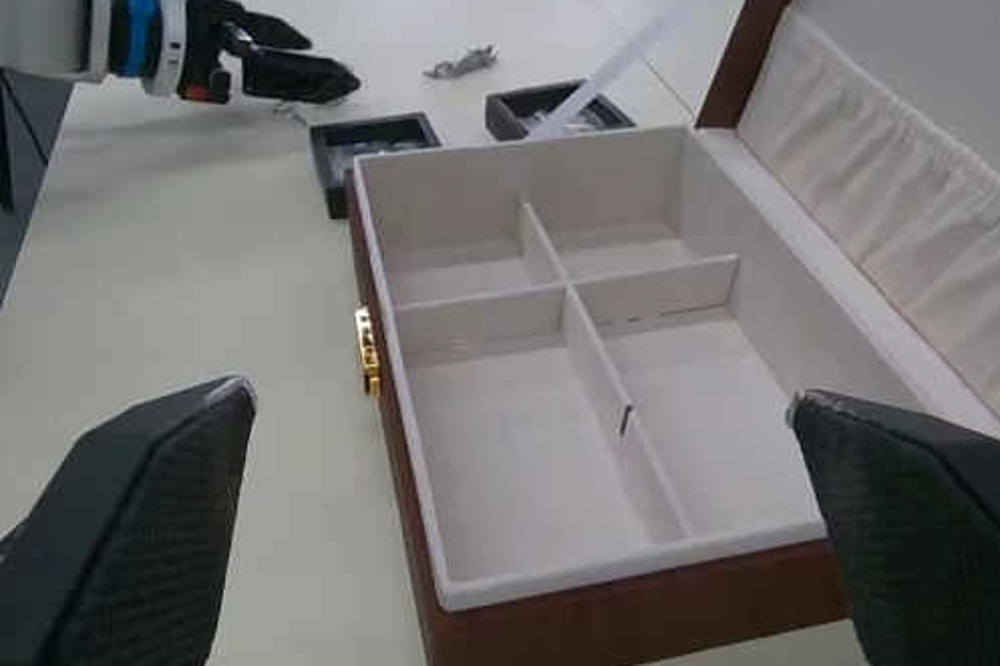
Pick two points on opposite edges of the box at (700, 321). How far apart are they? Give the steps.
True span ≈ 21.8 cm
Opposite edges: (394, 472), (998, 175)
Apparent span = sqrt((998 - 394)^2 + (472 - 175)^2) = 673 px
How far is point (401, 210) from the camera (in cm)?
37.1
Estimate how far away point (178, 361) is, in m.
0.34
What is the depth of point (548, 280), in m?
0.35
